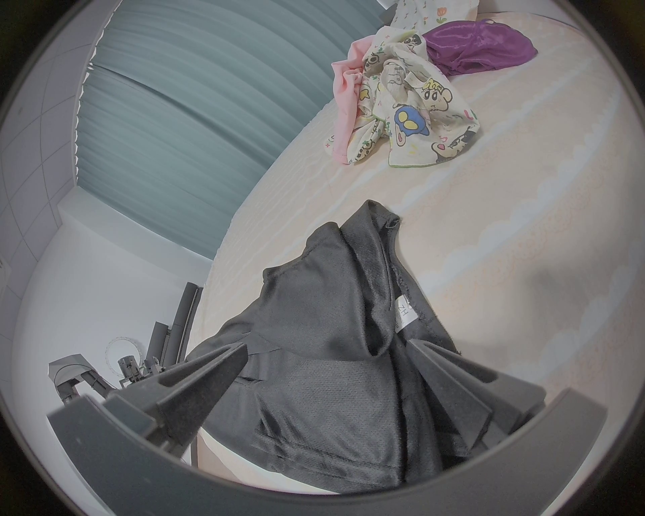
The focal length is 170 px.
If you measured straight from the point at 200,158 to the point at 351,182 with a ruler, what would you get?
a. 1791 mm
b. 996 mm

a. 1791 mm

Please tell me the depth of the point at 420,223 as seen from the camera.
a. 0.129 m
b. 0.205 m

a. 0.129 m

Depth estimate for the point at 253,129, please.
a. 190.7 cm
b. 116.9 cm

b. 116.9 cm

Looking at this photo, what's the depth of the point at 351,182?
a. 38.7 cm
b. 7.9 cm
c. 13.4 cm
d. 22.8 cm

d. 22.8 cm

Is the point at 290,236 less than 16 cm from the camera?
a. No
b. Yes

a. No

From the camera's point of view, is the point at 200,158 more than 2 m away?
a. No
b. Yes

a. No

